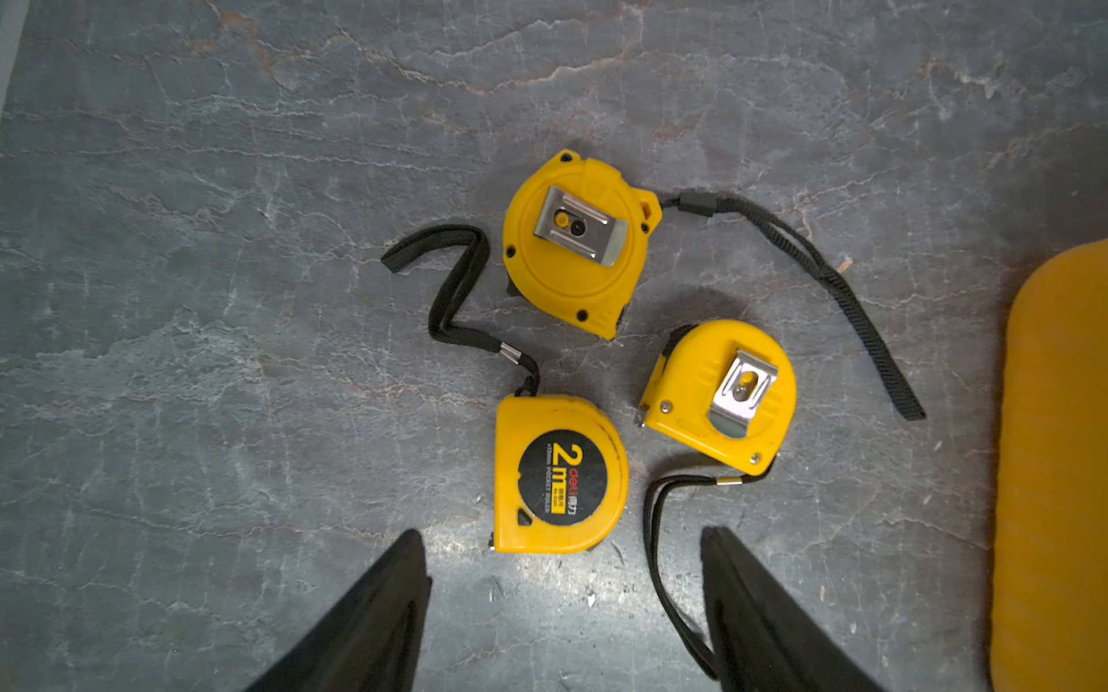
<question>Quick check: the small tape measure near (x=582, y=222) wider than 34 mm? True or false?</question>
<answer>true</answer>
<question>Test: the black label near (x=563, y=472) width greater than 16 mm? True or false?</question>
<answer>true</answer>
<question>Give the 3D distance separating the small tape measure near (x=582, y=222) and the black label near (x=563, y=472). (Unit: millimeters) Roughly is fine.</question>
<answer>92 mm</answer>
